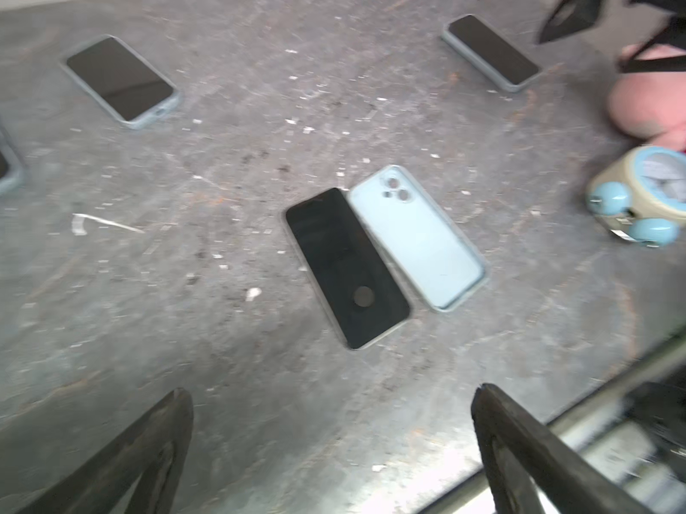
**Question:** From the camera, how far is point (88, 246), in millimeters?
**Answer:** 265 millimeters

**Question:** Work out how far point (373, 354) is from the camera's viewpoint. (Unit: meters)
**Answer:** 0.256 meters

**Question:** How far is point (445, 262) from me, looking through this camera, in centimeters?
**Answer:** 29.6 centimeters

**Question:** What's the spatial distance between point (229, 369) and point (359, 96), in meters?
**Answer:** 0.341 meters

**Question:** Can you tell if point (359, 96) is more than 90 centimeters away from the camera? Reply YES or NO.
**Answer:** NO

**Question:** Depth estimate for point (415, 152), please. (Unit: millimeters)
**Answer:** 350 millimeters

